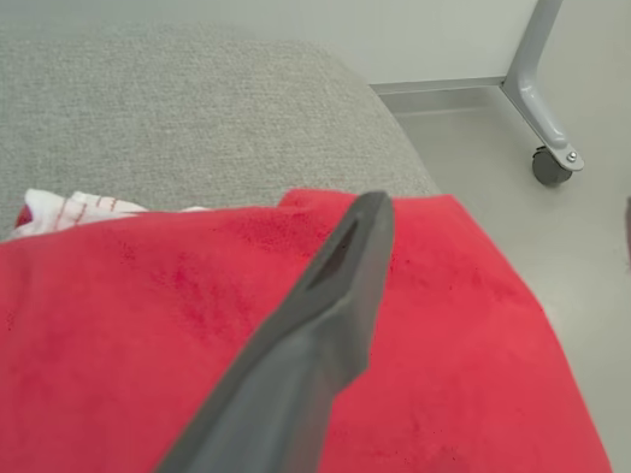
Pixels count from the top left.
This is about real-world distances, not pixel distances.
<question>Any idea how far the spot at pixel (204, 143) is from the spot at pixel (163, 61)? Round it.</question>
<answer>8 cm</answer>
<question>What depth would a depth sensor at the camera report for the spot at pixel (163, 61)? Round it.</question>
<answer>36 cm</answer>
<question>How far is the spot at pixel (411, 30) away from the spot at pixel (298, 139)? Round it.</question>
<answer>48 cm</answer>
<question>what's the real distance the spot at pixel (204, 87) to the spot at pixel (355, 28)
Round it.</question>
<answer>41 cm</answer>
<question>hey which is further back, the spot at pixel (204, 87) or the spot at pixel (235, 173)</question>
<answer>the spot at pixel (204, 87)</answer>
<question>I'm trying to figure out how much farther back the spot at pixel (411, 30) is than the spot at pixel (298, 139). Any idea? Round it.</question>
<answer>41 cm</answer>
